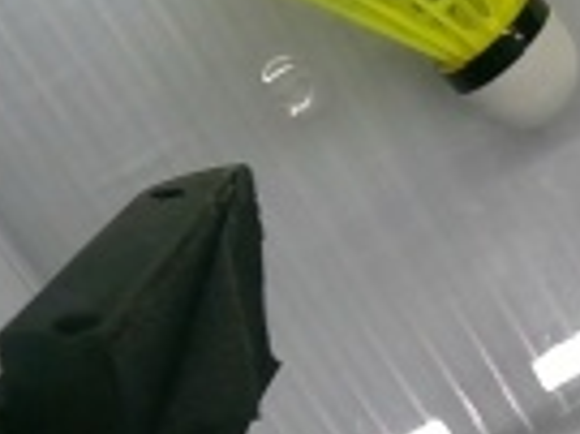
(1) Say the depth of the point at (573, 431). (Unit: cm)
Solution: approx. 22.4 centimetres
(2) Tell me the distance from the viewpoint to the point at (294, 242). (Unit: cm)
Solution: approx. 22.5 centimetres
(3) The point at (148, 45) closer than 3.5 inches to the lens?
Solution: no
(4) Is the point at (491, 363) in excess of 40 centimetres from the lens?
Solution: no
